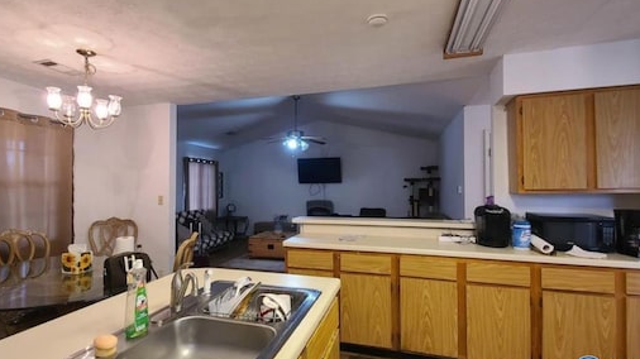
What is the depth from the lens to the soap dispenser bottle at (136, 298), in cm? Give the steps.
Edge pixels: (137, 259), (137, 338)
Physical size across the line of sight ≈ 25.9 cm
Size in pixels = 338 - 259 = 79 px
Focal length ≈ 330 px
Depth = focal length * physical size / size in pixels = 330 * 25.9 / 79 = 108.2 cm
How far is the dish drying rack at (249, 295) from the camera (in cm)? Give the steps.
Edge pixels: (208, 300), (291, 309)
Physical size across the line of sight ≈ 33.1 cm
Size in pixels = sqrt((291 - 208)^2 + (309 - 300)^2) = 83 px
Depth = focal length * physical size / size in pixels = 330 * 33.1 / 83 = 131.6 cm
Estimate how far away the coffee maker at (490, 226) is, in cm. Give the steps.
Edge pixels: (493, 203), (493, 248)
Physical size across the line of sight ≈ 32.5 cm
Size in pixels = 248 - 203 = 45 px
Depth = focal length * physical size / size in pixels = 330 * 32.5 / 45 = 238.3 cm
